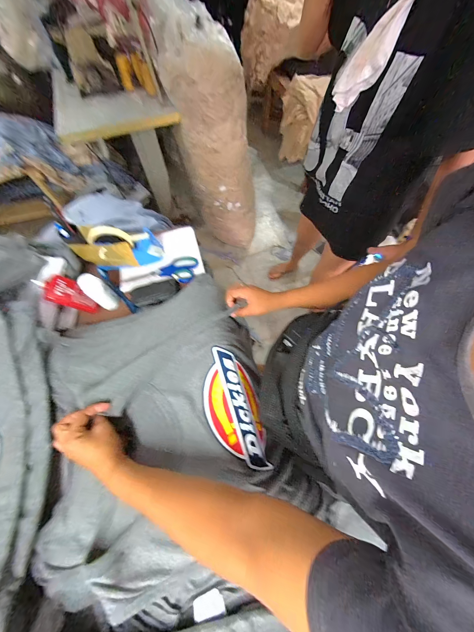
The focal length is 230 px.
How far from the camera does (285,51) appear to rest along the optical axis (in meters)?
1.367

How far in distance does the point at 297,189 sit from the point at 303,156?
16.12 inches

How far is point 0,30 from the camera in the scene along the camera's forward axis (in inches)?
44.05

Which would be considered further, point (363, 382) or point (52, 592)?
point (52, 592)

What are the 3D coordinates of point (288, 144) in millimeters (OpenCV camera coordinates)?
(348, -1146, 1510)

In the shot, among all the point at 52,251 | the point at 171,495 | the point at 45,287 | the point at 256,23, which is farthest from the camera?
the point at 256,23

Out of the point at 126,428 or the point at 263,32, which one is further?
the point at 263,32

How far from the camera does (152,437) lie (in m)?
0.400

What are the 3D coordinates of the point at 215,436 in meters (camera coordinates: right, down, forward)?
(-0.037, 0.212, 0.412)

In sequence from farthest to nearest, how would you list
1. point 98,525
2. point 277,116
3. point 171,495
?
point 277,116 → point 98,525 → point 171,495

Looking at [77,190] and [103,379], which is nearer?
[103,379]

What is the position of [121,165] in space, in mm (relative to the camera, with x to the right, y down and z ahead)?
(-851, -1115, 1693)

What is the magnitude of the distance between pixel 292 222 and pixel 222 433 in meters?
1.488

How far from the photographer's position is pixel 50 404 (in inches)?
16.17

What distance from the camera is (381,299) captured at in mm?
231

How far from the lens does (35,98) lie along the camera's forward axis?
133.8 centimetres

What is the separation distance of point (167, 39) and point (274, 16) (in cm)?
91.6

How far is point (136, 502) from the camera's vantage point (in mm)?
309

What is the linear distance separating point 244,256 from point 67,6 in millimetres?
1261

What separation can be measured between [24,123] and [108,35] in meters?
0.796

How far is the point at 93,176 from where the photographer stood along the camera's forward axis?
4.923 feet

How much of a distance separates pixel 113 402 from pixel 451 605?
0.431 meters

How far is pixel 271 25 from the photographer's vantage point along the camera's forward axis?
1.313m
